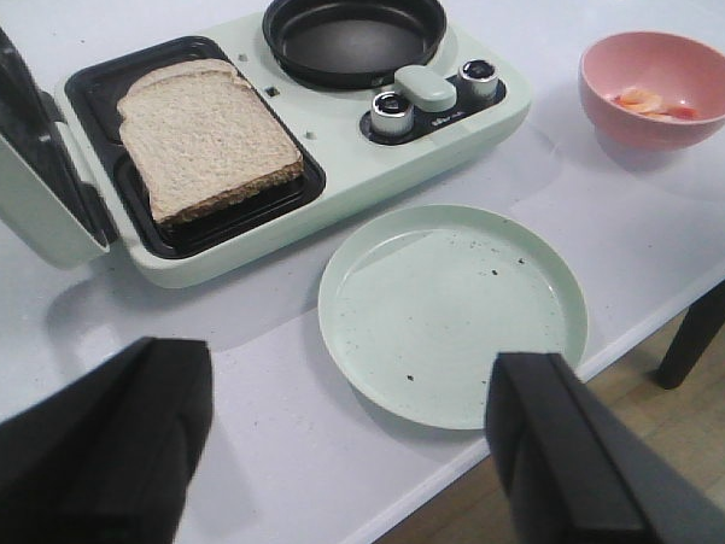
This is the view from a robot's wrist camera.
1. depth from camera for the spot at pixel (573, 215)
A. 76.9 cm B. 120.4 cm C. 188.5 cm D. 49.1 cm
D
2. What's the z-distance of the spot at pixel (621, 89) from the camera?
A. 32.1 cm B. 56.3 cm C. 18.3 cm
B
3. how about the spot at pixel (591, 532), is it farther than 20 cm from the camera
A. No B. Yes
A
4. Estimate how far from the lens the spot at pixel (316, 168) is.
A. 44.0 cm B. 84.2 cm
A
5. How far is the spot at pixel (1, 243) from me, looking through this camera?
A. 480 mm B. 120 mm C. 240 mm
A
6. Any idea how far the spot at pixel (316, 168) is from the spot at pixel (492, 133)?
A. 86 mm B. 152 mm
B
